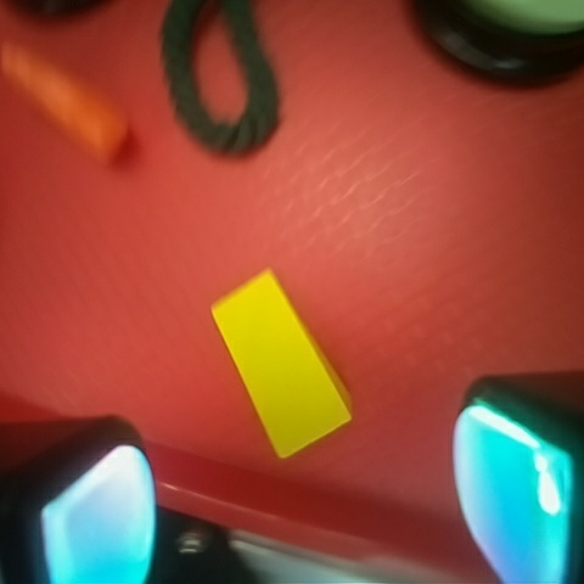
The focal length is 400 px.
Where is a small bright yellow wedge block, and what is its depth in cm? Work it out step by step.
Location: (301, 400)
Endpoints: (236, 291), (320, 437)
Size in the image = √((320 − 236)² + (437 − 291)²) = 168 px
Physical size ≈ 6.4 cm
Distance from the camera = focal length × physical size / size in the image = 400 × 6.4 / 168 = 15.2 cm
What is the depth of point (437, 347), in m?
0.160
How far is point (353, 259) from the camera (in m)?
0.162
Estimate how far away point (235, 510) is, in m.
0.154
